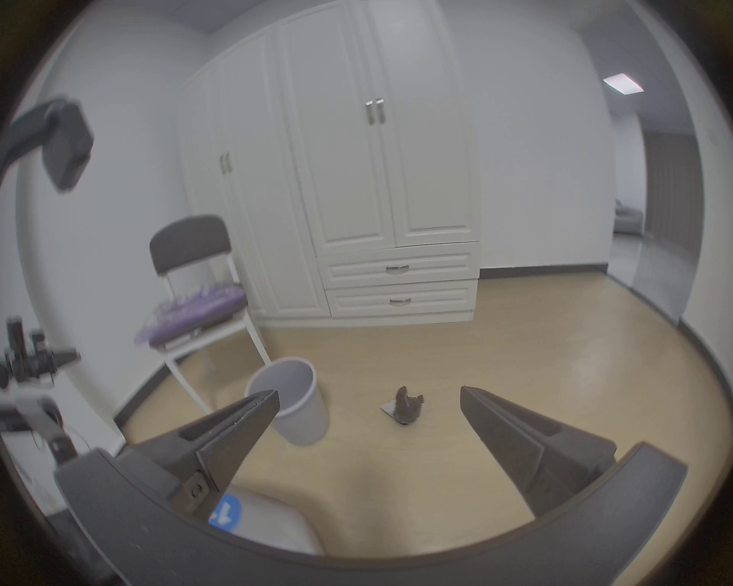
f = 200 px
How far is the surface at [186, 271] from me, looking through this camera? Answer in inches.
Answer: 43 in.
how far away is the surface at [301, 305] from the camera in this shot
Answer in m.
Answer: 1.13 m.
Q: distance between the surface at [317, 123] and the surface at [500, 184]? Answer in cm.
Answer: 123 cm.
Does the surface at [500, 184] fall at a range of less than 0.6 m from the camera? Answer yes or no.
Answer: No.
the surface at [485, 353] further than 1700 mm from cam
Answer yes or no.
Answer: No.
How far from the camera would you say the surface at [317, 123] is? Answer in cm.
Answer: 68 cm.
